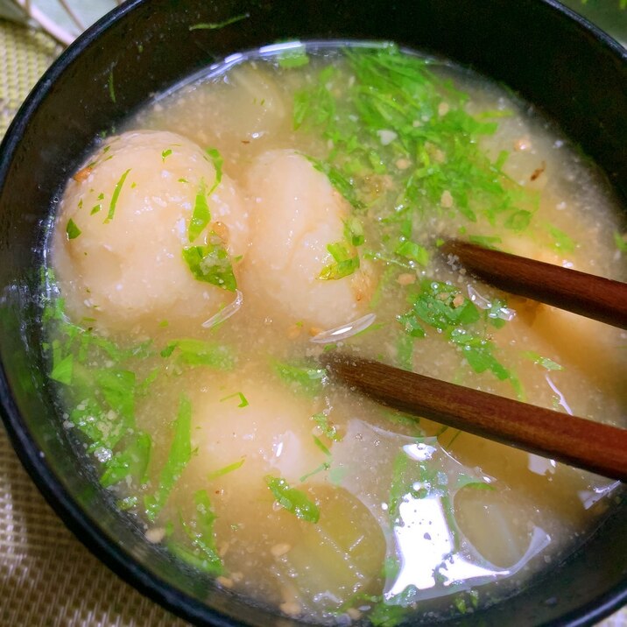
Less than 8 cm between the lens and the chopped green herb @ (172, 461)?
No.
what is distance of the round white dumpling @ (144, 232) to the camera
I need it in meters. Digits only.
0.169
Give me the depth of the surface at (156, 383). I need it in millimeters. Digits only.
176
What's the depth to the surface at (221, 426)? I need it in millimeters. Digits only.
168
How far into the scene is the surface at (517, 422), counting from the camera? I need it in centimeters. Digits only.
15.4
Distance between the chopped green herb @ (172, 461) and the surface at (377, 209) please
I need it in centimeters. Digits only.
6.3
